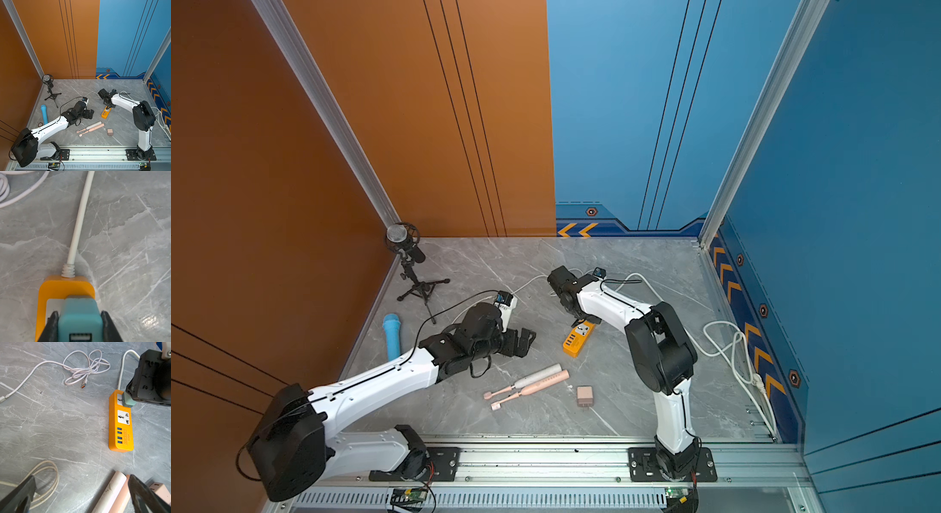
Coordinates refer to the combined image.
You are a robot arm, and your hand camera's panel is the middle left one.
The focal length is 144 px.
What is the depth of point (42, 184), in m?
0.166
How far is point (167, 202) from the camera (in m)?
0.176
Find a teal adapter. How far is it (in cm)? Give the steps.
Location: (80, 334)
Edge pixels: (58, 332), (102, 332)
Size in the image = 102 − 58 = 44 px
True size ≈ 2.4 cm
Distance from the camera = focal length × true size ÷ size in the image = 144 × 2.4 ÷ 44 = 7.9 cm
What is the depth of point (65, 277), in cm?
13.7
